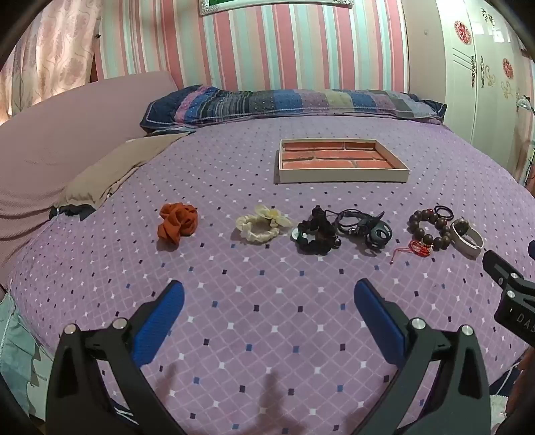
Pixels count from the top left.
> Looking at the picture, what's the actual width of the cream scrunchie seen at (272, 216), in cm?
7.3 centimetres
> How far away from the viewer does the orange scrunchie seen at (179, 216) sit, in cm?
31.6 centimetres
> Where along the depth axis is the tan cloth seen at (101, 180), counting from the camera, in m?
0.596 metres
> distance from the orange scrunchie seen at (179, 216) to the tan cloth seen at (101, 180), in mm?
596 millimetres
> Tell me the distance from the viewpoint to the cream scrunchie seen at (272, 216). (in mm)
330 millimetres
